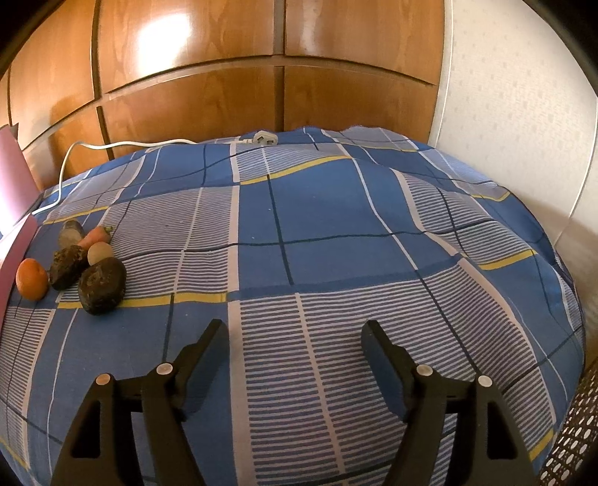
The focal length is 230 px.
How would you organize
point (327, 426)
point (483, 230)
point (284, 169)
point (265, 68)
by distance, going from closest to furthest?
point (327, 426) < point (483, 230) < point (284, 169) < point (265, 68)

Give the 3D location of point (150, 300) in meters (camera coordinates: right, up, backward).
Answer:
(-0.093, -0.026, -0.127)

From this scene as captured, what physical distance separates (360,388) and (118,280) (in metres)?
0.156

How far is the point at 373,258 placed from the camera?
160 millimetres

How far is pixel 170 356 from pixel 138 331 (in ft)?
0.098

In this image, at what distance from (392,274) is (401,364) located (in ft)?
0.285

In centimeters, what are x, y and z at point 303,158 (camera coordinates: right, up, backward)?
(1.0, 11.3, -23.5)

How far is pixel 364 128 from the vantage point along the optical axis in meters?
0.406

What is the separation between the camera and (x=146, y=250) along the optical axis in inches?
6.34

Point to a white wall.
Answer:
(523, 112)

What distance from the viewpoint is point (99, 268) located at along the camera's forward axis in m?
0.115

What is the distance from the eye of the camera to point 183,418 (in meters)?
0.054

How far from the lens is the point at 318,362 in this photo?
4.13 inches

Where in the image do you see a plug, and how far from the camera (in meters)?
(264, 139), 0.300 meters

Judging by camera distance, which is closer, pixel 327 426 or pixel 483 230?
pixel 327 426

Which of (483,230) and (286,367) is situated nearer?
(286,367)

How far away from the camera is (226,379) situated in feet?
0.315

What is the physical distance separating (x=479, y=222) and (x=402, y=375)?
19.2 centimetres

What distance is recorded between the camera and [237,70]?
0.998 ft
